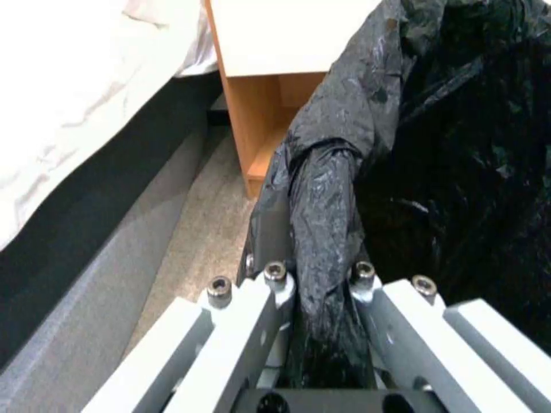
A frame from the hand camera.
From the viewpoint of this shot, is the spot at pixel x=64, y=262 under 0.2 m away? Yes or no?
no
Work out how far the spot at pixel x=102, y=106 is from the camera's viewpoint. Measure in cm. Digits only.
40.6
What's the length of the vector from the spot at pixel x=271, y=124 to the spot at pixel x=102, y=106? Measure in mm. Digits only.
538
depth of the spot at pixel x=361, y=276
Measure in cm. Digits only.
9.4
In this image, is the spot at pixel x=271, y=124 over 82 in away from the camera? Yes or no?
no
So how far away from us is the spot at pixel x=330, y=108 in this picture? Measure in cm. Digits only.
12.4
